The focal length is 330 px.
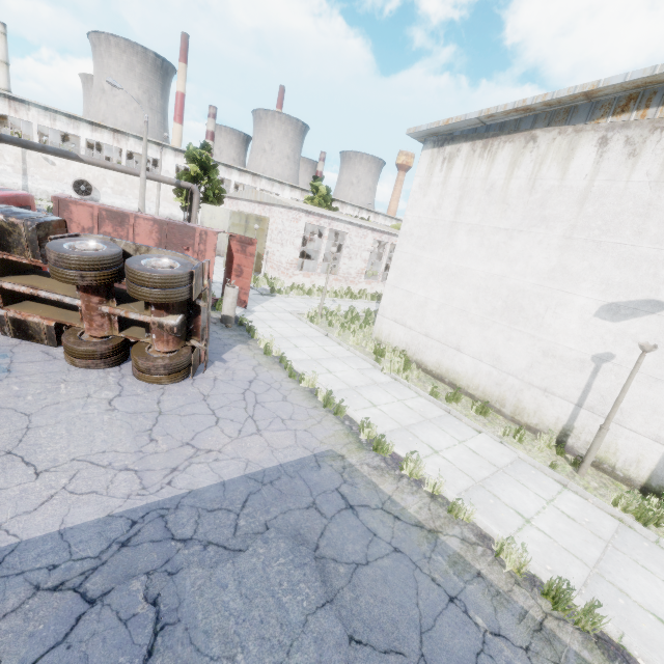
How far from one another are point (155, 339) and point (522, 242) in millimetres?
10073

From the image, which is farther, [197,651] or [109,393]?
[109,393]

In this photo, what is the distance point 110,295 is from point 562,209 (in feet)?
37.3

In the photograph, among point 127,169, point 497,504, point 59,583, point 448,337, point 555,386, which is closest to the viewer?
point 59,583

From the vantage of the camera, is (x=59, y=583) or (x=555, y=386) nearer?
(x=59, y=583)

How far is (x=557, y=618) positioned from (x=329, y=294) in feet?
61.0

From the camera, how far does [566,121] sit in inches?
341

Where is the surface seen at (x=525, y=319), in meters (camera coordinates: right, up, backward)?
(5.53, 0.37, -9.48)

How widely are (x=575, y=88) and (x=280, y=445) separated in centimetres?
1073

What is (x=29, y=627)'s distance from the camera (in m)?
3.11

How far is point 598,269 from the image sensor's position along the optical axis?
26.9 feet

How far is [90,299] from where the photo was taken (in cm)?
722

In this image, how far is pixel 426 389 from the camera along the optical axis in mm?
10703

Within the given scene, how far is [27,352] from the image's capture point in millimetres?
7570

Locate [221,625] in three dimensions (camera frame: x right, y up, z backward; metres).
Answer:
(-1.15, -3.04, -3.44)

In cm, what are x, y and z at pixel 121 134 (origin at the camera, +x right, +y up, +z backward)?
(-2547, 2396, -4025)

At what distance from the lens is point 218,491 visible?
5074 millimetres

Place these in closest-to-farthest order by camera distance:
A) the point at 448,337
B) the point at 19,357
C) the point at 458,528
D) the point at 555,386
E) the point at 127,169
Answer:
the point at 458,528 < the point at 19,357 < the point at 555,386 < the point at 448,337 < the point at 127,169

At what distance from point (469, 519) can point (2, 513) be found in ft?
21.6

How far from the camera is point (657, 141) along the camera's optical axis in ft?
24.2

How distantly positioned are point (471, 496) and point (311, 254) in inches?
1252

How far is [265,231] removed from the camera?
77.8 feet

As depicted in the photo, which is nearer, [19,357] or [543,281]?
[19,357]
